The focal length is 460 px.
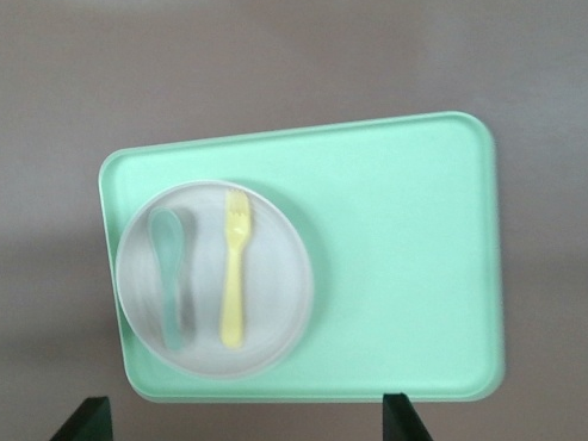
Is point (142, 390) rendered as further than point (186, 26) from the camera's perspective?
Yes

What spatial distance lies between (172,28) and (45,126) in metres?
0.173

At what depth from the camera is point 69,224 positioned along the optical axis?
48.9 centimetres

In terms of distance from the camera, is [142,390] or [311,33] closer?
[311,33]

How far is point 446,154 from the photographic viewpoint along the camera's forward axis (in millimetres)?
418

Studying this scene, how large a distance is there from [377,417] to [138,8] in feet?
1.536

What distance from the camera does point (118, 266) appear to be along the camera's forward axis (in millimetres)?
455

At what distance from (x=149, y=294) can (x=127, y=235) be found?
0.066 meters

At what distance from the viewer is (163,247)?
0.457 metres

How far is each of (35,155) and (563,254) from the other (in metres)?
0.532

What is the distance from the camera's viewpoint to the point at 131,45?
45.7cm

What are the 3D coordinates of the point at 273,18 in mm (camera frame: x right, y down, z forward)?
(-19, -187, 432)

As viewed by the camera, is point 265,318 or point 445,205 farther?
point 265,318

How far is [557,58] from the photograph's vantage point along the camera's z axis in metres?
0.397

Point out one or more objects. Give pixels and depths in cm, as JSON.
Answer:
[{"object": "plate", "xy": [276, 280], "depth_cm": 45.4}, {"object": "tray", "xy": [407, 255], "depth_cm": 43.3}, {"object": "fork", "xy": [235, 268], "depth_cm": 45.6}]

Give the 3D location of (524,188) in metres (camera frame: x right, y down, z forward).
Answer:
(0.202, -0.028, 0.412)

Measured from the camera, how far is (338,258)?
44.3 cm

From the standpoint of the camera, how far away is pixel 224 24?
43.9 centimetres
